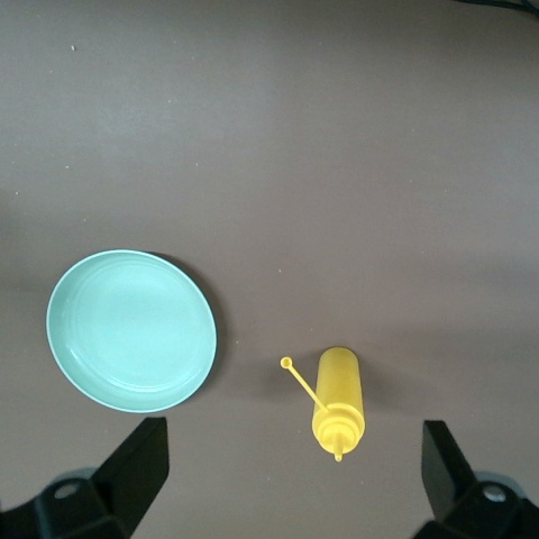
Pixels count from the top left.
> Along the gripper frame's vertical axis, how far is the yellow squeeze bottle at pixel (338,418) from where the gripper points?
3.7 inches down.
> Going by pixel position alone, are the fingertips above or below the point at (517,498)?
Above.
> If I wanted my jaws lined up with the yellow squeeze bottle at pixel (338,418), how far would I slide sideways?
0.9 inches to the right.
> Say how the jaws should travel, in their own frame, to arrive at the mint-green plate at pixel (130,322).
8.7 inches to the left; 1.7 inches down; 13.8 inches forward.
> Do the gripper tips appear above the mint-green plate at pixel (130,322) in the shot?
No.
